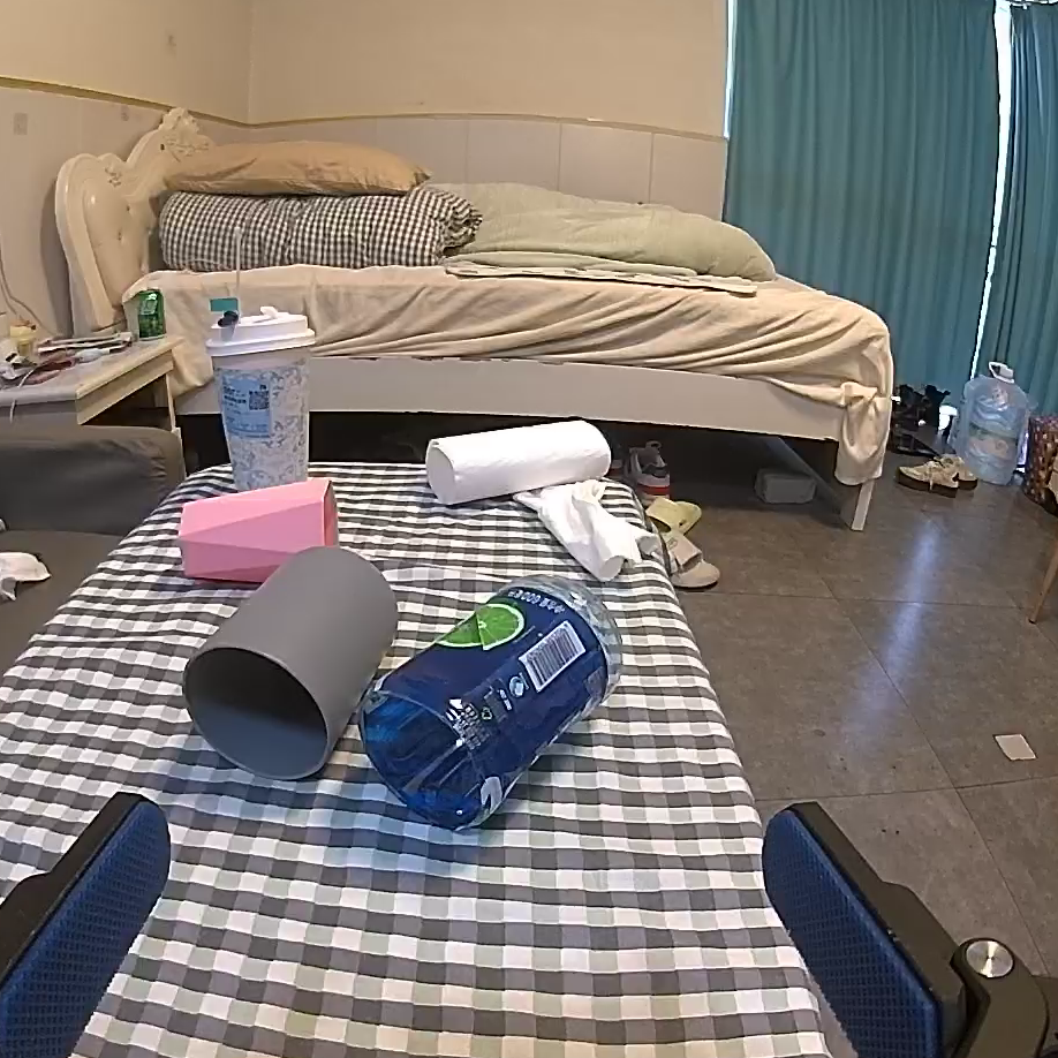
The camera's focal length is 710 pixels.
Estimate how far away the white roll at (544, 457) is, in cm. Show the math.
Real size ~ 14.9 cm
Edge pixels: (428, 473), (608, 449)
Apparent size = sqrt((608 - 428)**2 + (473 - 449)**2) = 182 px
Distance = focal length * real size / apparent size = 710 * 14.9 / 182 = 58.1 cm
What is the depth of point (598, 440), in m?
0.57
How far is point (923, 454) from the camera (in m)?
2.45
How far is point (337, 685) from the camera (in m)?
0.28
